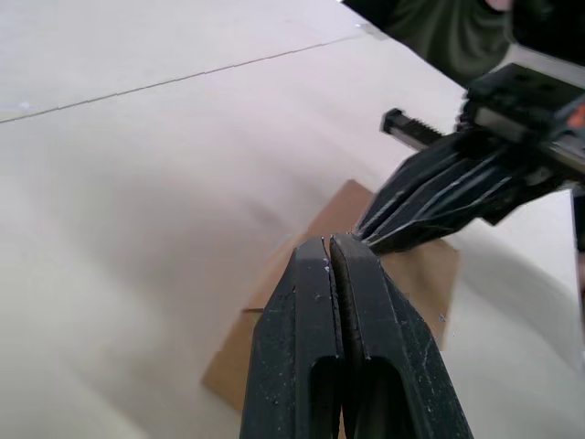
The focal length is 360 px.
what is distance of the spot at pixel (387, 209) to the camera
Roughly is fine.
0.13 m

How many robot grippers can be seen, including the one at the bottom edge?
Two grippers

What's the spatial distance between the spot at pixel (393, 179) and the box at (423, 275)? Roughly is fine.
0.04 m

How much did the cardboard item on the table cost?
Can't tell from the photo

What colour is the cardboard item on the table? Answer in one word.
Brown

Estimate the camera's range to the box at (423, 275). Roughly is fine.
0.15 m

